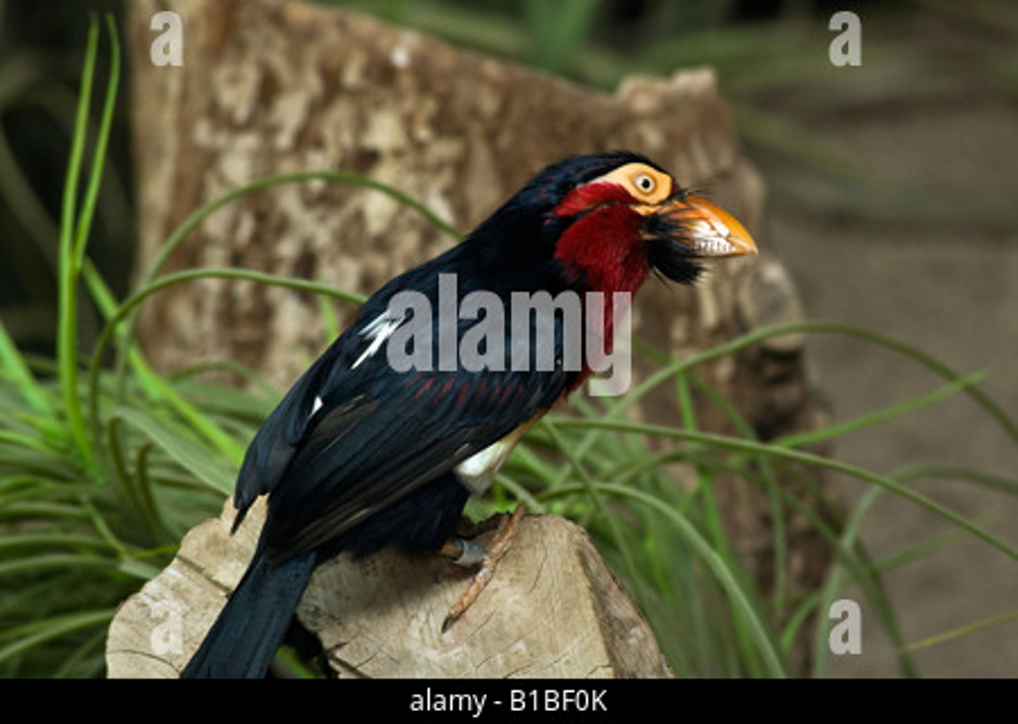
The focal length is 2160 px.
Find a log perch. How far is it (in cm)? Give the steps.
Position in the image: (406, 614)
Edge pixels: (121, 609), (645, 623)
Span in the image = sqrt((645 - 121)^2 + (623 - 609)^2) = 524 px
Actual span ≈ 17.0 cm
Depth = focal length * actual span / span in the image = 2160 * 17.0 / 524 = 70.1 cm
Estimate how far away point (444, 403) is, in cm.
68.4
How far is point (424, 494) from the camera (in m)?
0.691
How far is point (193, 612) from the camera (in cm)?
70.5
